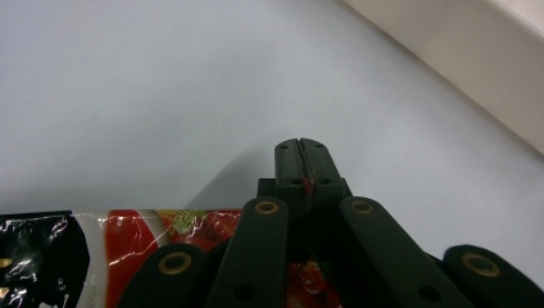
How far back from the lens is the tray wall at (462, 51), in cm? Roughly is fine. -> Looking through the camera, the tray wall at (462, 51) is about 13 centimetres away.
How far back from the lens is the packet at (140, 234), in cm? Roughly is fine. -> Looking through the camera, the packet at (140, 234) is about 9 centimetres away.
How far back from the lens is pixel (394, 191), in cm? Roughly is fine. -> Looking through the camera, pixel (394, 191) is about 13 centimetres away.
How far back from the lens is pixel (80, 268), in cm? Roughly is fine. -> Looking through the camera, pixel (80, 268) is about 9 centimetres away.
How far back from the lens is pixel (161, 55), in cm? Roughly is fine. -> Looking through the camera, pixel (161, 55) is about 14 centimetres away.
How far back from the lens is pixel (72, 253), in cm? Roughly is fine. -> Looking through the camera, pixel (72, 253) is about 9 centimetres away.
